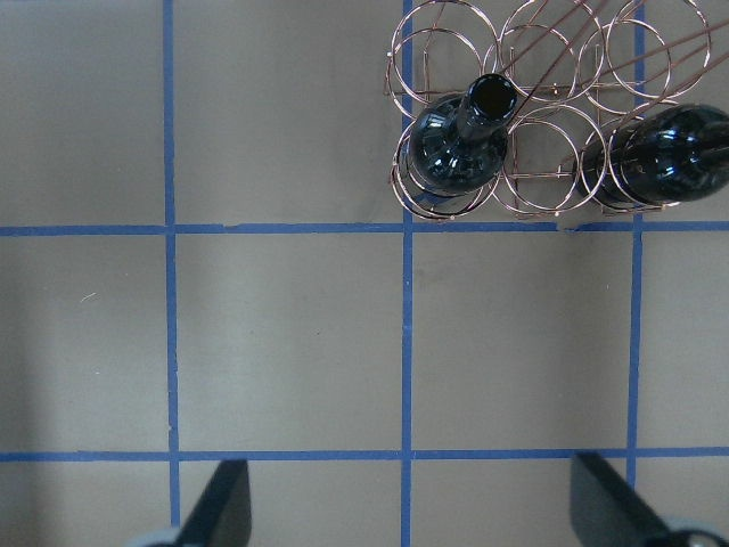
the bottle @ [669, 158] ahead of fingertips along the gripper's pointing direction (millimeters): 229
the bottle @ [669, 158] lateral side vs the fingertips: right
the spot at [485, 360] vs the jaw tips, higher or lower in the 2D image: higher
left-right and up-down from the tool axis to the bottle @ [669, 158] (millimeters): 205 to the right / 120 up
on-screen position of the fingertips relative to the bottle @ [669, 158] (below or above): below
